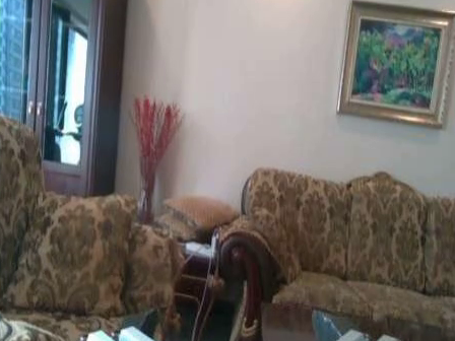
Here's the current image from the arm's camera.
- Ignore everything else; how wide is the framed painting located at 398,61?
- 80.5 cm, roughly.
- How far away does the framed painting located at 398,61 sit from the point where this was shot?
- It's about 257.4 cm away.
